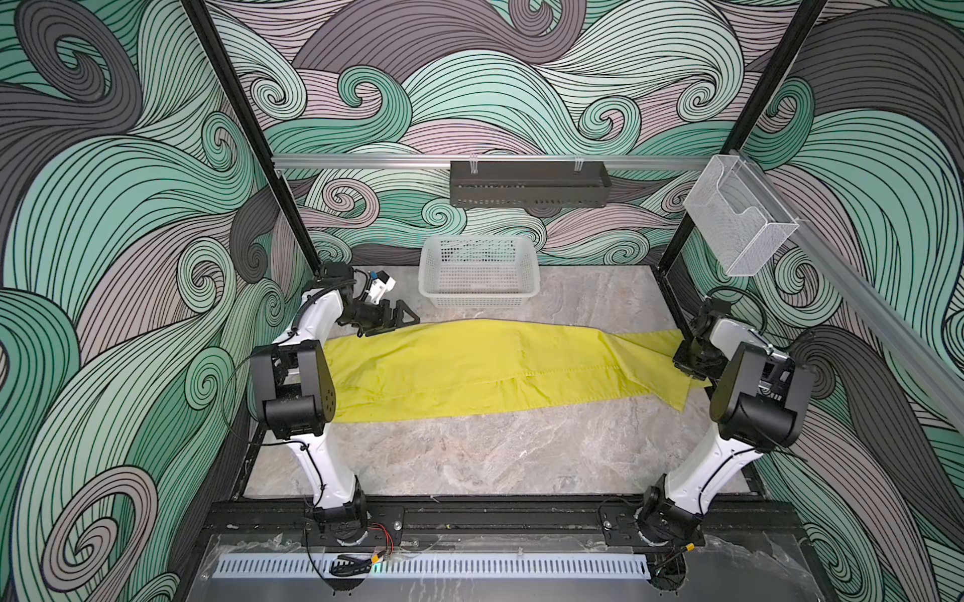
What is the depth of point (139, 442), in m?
0.611
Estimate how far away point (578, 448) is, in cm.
85.8
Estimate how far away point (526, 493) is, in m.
0.806
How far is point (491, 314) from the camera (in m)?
1.113
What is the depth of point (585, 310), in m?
1.123
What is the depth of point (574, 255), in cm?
124.3
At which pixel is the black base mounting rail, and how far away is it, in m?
(226, 521), 0.772 m
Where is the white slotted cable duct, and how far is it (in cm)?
(227, 566), 71.1 cm
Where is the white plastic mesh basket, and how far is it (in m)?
(459, 272), 1.214 m
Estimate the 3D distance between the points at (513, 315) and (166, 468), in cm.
85.4
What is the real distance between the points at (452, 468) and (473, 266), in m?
0.636
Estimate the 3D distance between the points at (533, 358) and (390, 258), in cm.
59.3
